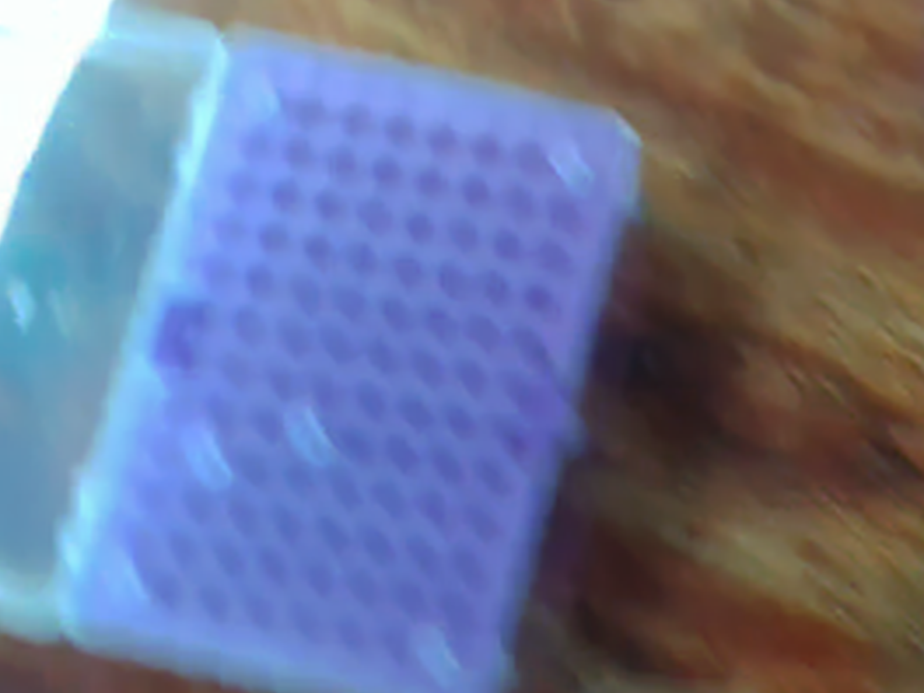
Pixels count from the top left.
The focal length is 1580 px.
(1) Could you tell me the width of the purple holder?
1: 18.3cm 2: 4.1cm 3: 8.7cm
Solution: 3
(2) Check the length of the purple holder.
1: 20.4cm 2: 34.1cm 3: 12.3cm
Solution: 3
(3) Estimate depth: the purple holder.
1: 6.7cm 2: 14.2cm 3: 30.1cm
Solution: 3
